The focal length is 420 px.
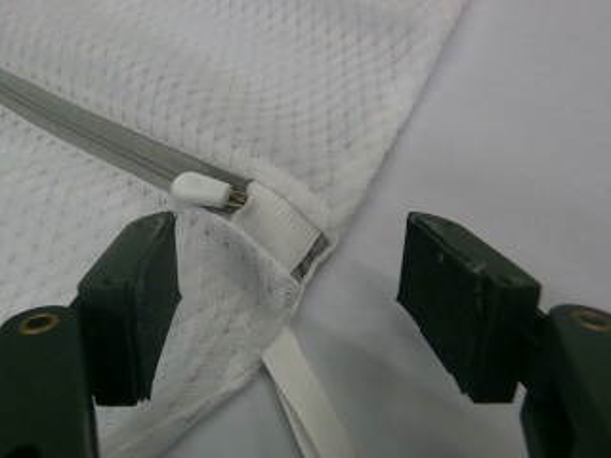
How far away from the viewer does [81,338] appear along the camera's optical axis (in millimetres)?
61

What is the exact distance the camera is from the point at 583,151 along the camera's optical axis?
140 mm

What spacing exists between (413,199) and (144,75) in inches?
4.44

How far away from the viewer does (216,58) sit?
0.555ft

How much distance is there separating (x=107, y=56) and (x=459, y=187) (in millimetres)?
145

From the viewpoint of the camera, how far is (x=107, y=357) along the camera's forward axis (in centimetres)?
6.7

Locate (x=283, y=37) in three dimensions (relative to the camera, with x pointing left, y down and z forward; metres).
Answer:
(0.010, -0.080, 0.172)

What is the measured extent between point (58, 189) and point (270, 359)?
0.330 feet

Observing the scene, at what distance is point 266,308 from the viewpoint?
0.336 ft

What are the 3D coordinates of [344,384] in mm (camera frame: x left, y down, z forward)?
(-10, 41, 111)

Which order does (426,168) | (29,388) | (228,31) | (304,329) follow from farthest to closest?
1. (228,31)
2. (426,168)
3. (304,329)
4. (29,388)

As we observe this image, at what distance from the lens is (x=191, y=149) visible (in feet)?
0.451

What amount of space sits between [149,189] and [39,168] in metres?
0.052

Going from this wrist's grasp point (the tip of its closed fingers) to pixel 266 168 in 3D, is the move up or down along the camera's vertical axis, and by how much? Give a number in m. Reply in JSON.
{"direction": "up", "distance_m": 0.027}

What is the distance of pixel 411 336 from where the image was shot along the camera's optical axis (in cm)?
11.7

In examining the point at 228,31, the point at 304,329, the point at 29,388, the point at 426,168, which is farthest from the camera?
the point at 228,31

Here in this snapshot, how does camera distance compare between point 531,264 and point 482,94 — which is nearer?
point 531,264

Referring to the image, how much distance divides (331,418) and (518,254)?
69mm

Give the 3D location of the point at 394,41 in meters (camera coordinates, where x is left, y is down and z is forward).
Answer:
(-0.034, -0.074, 0.166)

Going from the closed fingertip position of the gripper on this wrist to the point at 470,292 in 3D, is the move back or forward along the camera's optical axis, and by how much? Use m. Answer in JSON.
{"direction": "back", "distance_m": 0.038}

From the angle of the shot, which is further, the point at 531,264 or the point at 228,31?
the point at 228,31

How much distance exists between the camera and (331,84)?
0.514 ft

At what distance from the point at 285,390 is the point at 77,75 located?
148 mm

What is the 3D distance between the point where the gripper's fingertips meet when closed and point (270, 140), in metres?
0.045

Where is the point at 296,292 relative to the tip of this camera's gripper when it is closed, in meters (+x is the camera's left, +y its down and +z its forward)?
(0.000, 0.007, -0.011)

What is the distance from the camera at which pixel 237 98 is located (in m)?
0.154
